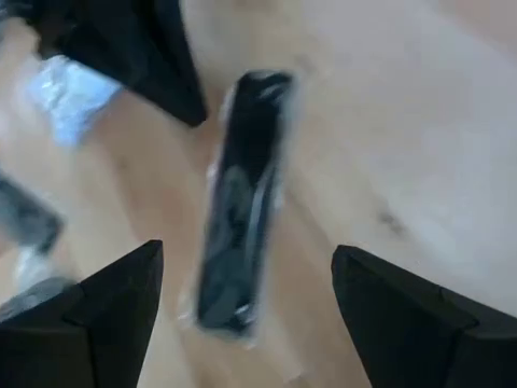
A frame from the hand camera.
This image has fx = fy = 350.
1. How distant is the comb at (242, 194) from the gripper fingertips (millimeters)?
Distance is 58 millimeters.
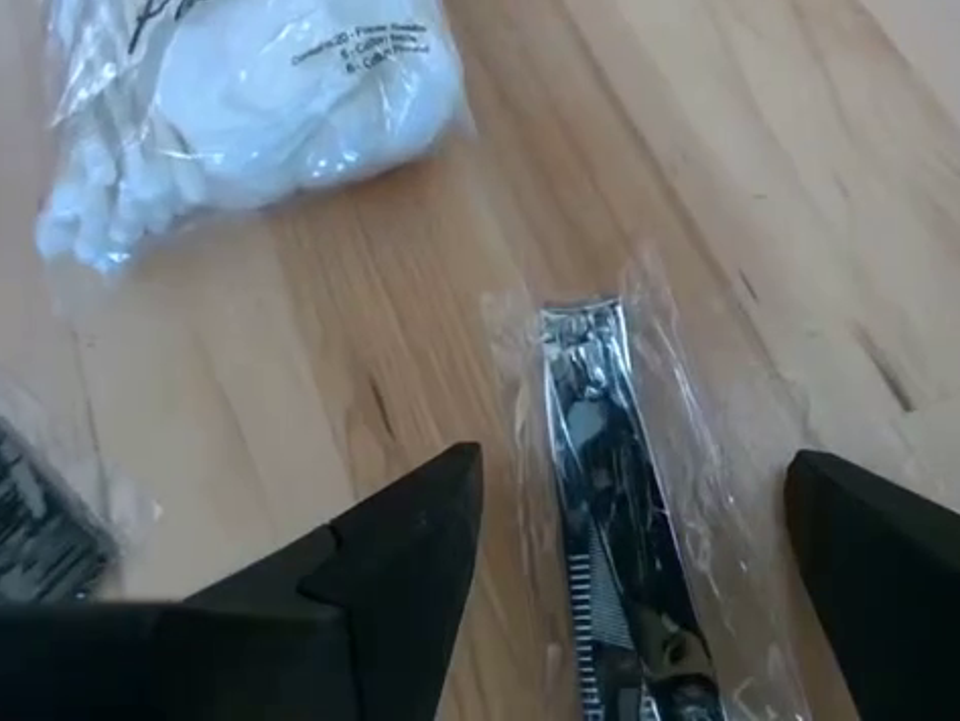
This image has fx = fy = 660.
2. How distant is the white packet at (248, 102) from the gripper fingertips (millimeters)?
Distance is 89 millimeters.
